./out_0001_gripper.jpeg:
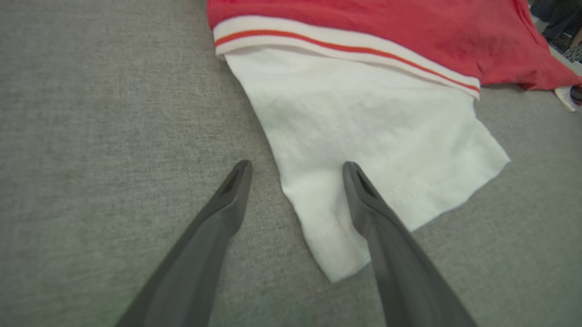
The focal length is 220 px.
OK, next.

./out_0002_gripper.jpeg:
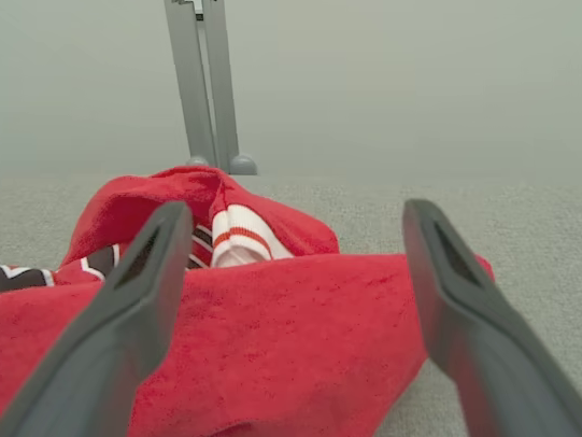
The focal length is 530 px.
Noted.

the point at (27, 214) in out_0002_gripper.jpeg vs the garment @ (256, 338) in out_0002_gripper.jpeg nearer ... The garment @ (256, 338) in out_0002_gripper.jpeg.
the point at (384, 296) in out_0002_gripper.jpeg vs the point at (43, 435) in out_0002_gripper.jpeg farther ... The point at (384, 296) in out_0002_gripper.jpeg.
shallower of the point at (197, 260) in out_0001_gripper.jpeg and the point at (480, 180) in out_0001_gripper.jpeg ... The point at (197, 260) in out_0001_gripper.jpeg.
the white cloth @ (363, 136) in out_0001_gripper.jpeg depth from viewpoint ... 4 inches.
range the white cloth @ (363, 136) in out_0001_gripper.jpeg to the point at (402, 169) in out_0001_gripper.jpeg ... 1 inch.
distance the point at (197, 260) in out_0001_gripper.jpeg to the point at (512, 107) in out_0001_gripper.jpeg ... 10 inches.
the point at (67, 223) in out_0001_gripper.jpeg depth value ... 3 inches.
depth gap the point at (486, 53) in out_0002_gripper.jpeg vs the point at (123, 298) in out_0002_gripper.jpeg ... 24 inches.
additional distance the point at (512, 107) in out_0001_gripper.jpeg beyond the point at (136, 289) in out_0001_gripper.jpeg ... 4 inches.
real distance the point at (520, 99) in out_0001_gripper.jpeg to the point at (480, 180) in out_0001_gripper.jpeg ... 5 inches.
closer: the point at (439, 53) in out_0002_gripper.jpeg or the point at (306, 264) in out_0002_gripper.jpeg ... The point at (306, 264) in out_0002_gripper.jpeg.
